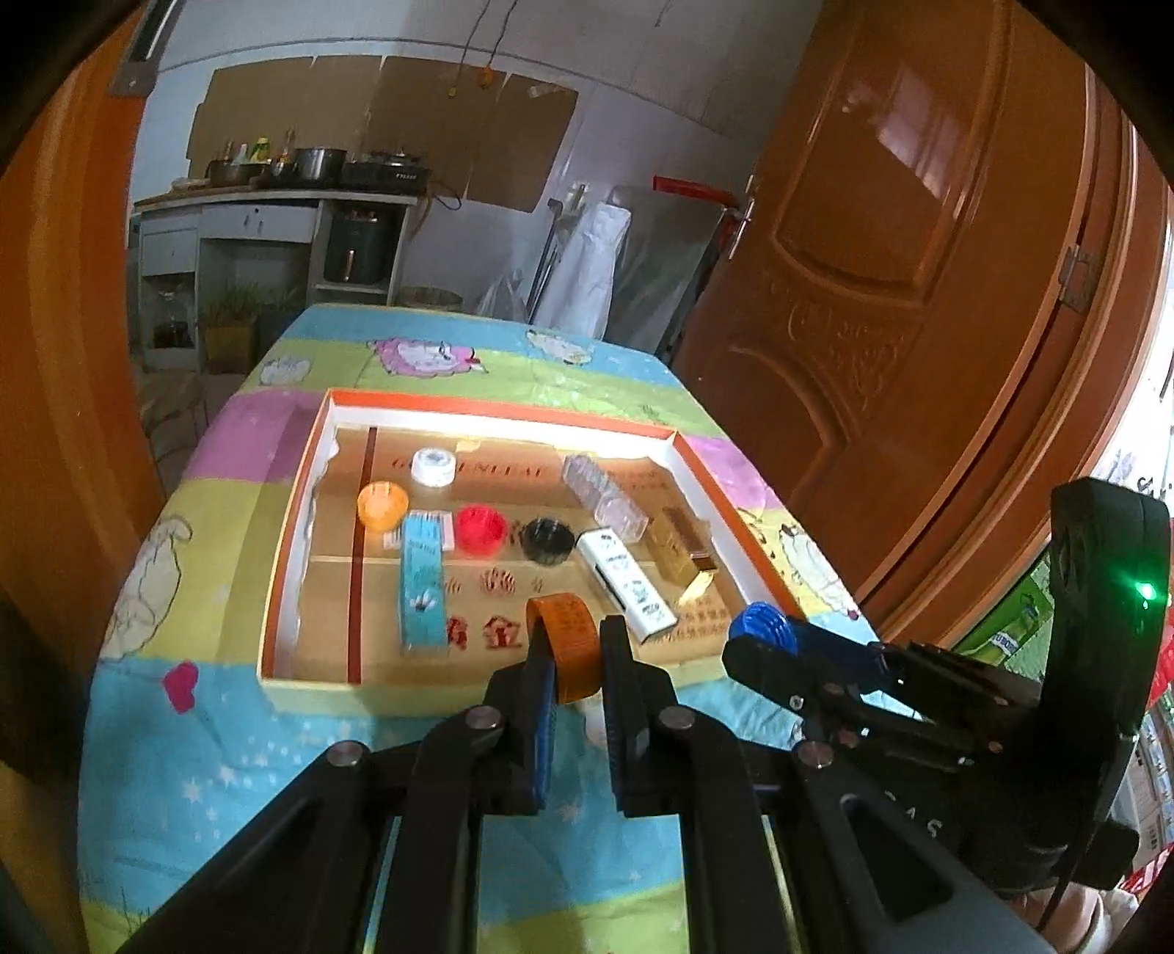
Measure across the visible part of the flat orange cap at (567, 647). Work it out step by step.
Real size ≈ 3.0 cm
Edges: (554, 593), (580, 700)
Size in pixels = √((580 - 554)² + (700 - 593)²) = 110 px
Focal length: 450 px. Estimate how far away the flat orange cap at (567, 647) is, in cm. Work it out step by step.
Depth = focal length · real size / size in pixels = 450 · 3.0 / 110 = 12.3 cm
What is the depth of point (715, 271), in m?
1.04
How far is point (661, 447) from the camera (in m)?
0.41
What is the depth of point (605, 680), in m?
0.10
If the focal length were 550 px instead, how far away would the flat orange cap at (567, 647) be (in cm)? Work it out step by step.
Depth = focal length · real size / size in pixels = 550 · 3.0 / 110 = 15.0 cm
